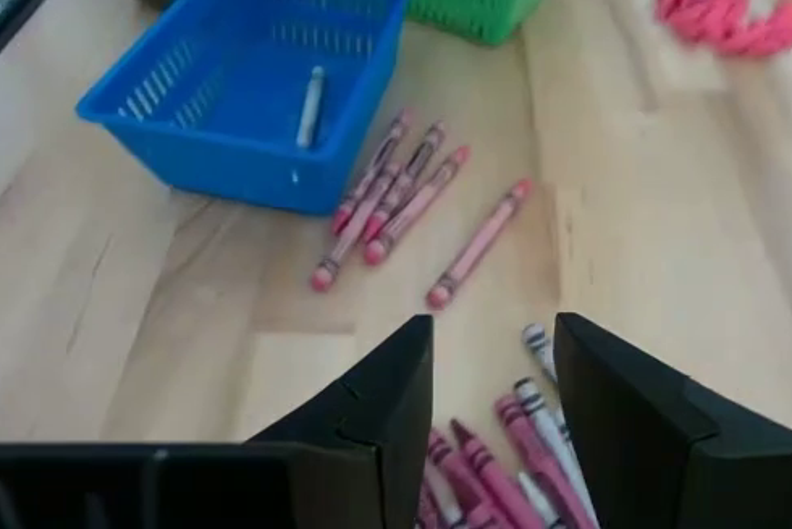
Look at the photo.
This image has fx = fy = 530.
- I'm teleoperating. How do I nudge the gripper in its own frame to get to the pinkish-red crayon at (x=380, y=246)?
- It's 4.4 centimetres to the left, 3.2 centimetres down and 13.4 centimetres forward.
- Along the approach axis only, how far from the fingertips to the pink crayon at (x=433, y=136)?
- Estimated 20.0 centimetres.
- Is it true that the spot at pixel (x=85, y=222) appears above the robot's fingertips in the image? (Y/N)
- Y.
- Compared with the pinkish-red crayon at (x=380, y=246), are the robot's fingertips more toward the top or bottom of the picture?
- The robot's fingertips are closer to the bottom edge than the pinkish-red crayon at (x=380, y=246).
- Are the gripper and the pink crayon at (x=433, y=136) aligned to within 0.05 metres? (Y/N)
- Y
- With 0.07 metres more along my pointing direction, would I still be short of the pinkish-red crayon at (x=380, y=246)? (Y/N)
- Y
